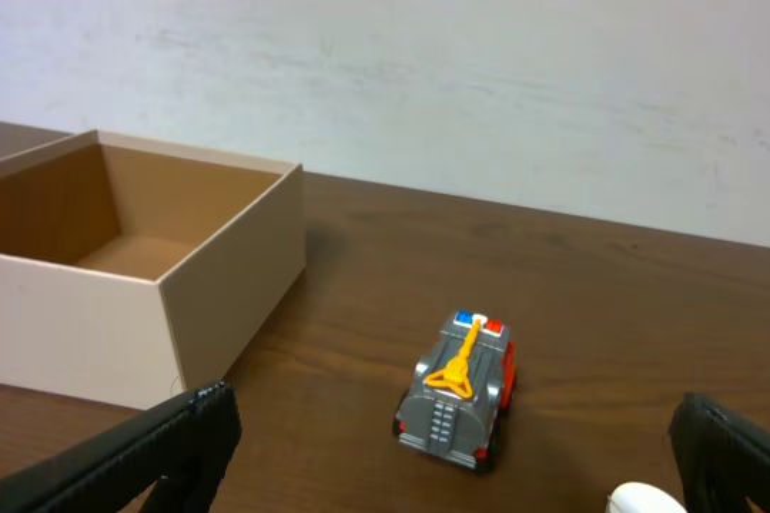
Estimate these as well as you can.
axial distance tip to the car seen at (458, 388) (millimetres): 115
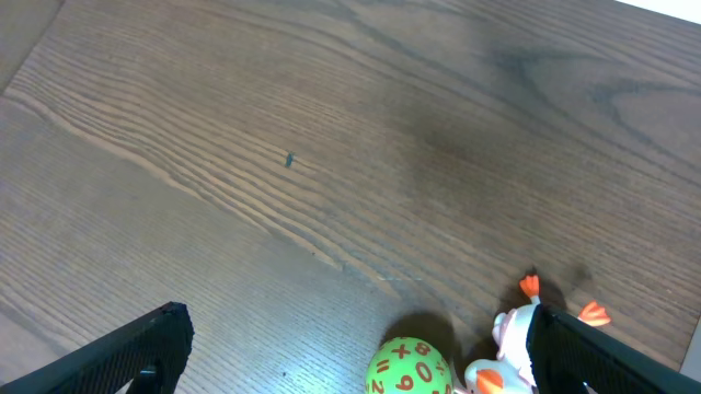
axial distance tip to the green ball seen at (411, 370) (millimetres): 101
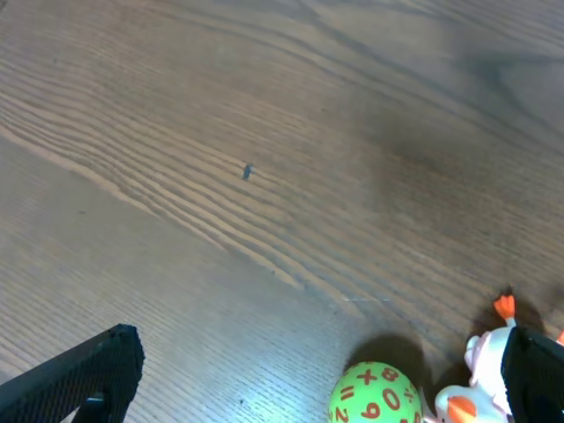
axial distance tip to the white-and-pink bird toy seen at (483, 370) (millimetres): 117
